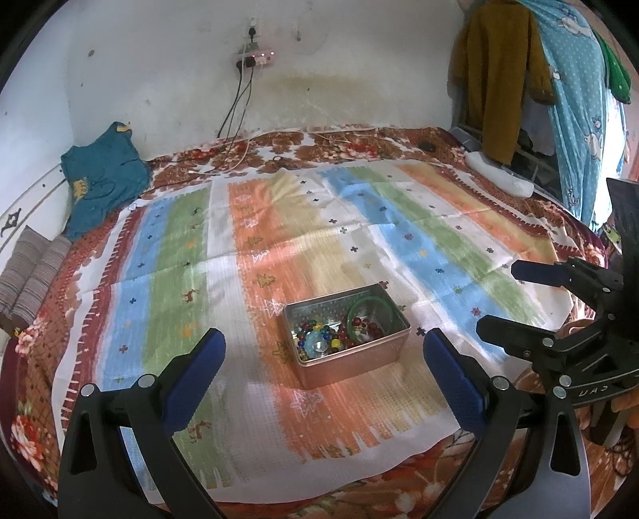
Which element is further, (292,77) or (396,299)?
(292,77)

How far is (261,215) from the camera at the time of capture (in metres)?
0.598

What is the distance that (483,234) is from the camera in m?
0.577

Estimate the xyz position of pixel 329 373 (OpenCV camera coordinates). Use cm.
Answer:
(0.7, 12.9, 26.9)

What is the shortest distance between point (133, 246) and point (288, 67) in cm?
97.2

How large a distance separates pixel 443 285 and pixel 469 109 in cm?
126.6

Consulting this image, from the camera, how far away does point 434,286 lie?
424 millimetres

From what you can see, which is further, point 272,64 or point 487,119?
point 487,119

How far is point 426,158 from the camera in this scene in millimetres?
1022

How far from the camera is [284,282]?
1.420 ft

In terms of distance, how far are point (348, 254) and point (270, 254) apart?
0.506 feet

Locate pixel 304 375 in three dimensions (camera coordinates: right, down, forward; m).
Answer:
(-0.022, 0.127, 0.258)

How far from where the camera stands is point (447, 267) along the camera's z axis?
471mm

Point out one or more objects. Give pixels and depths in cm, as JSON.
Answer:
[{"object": "striped cloth", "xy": [180, 256], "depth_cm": 46.6}]

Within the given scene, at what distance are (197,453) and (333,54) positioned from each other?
138.3cm

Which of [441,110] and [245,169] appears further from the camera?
[441,110]

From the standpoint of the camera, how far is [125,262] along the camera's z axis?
44.8cm

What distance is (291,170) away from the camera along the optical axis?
2.762 ft
